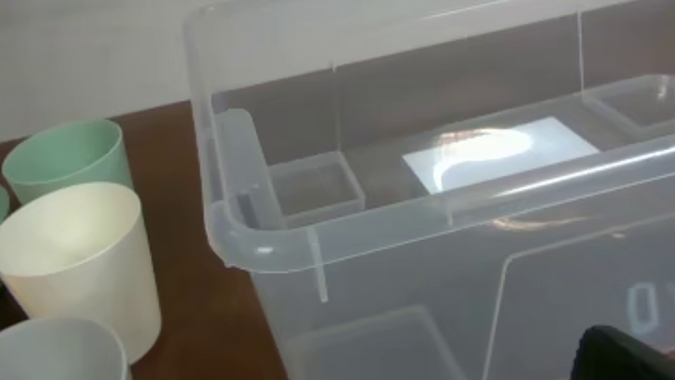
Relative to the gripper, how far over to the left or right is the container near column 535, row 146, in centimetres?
Just about 17.9cm right.
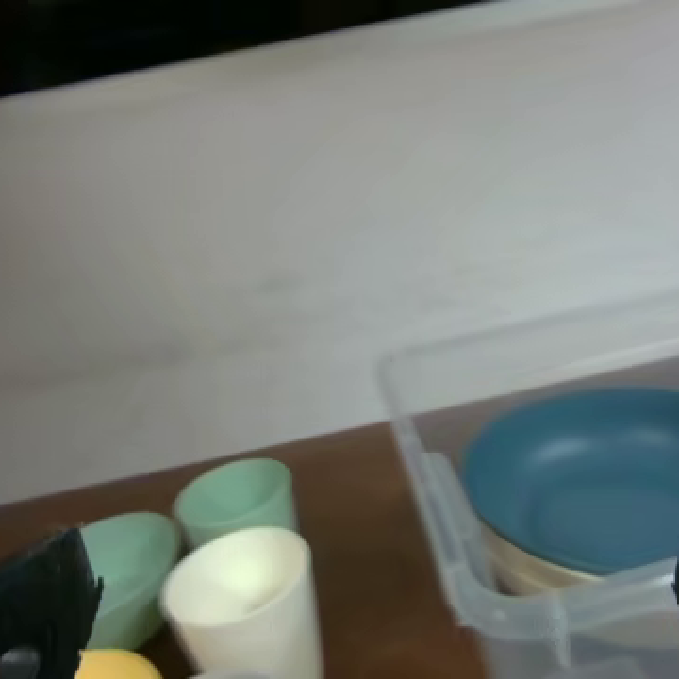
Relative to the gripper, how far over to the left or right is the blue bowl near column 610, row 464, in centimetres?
Just about 15.7cm right.
